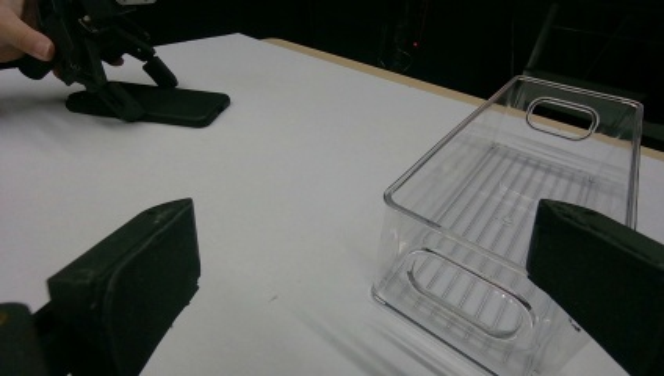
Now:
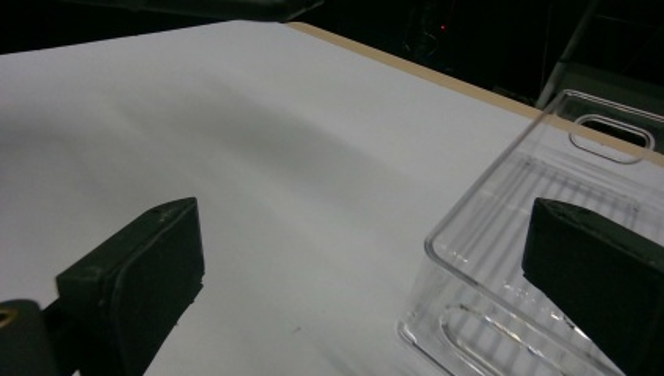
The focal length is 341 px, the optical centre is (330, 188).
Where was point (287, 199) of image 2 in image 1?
[263, 187]
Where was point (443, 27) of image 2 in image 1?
[416, 44]
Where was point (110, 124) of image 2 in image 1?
[88, 129]
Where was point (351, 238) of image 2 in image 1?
[326, 218]
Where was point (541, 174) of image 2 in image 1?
[504, 156]
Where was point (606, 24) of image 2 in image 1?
[564, 34]
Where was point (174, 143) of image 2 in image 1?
[152, 143]
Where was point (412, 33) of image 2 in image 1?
[386, 50]
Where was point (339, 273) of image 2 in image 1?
[314, 248]
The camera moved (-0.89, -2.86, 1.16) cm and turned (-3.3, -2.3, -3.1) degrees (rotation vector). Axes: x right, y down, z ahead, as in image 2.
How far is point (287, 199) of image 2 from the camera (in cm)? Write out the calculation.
In image 1: (263, 187)
Lens distortion: small
Corrected for the turn = (263, 187) rotated by (3.3, 2.3, 3.1) degrees = (278, 164)
Disparity in y = 164 - 199 = -35 px
Pixels from centre = 164 - 188 = -24 px
Depth = (focal length * move down - pixels from centre * move ahead) / disparity = (341 * (-2.86) - (-24) * 1.16) / (-35) = (-975.26 - (-27.84)) / (-35) = -947.42 / (-35) = 27.1 cm
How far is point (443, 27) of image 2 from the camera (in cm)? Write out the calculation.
In image 1: (416, 44)
Lens distortion: small
Corrected for the turn = (416, 44) rotated by (3.3, 2.3, 3.1) degrees = (442, 24)
Disparity in y = 24 - 27 = -3 px, too small to triangulate
Estimated depth ~ 193.5 cm
